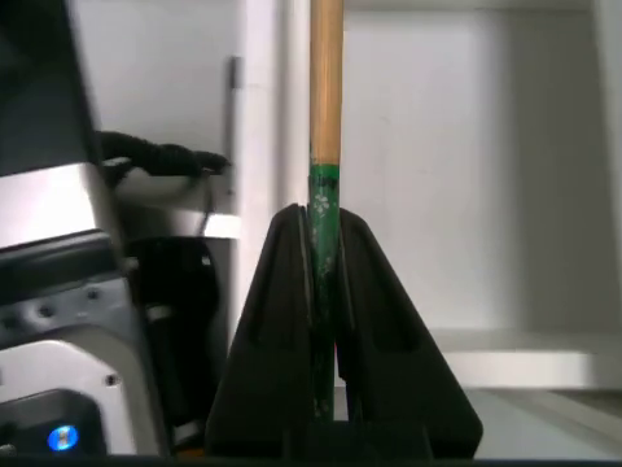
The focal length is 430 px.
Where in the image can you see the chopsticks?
[324, 117]

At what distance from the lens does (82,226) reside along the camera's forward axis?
27.8 centimetres

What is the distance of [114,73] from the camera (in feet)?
2.56

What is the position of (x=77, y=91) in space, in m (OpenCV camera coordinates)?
(-0.170, -0.103, 0.294)

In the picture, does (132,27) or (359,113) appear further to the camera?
(132,27)

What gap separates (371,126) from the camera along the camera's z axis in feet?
1.22

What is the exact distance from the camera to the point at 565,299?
353mm

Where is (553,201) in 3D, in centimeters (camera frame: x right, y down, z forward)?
(20.2, -2.6, 36.2)

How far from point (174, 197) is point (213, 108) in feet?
0.98

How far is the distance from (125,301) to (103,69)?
2.180 ft

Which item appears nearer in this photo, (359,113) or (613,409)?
(613,409)

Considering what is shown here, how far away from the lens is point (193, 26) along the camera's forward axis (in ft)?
2.57

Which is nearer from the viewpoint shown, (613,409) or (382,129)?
(613,409)

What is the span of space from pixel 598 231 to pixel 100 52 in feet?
2.78

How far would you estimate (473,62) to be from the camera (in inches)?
14.84

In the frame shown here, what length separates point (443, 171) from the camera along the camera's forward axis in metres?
0.37

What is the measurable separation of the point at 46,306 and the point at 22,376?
48 millimetres

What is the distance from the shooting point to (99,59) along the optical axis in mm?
785
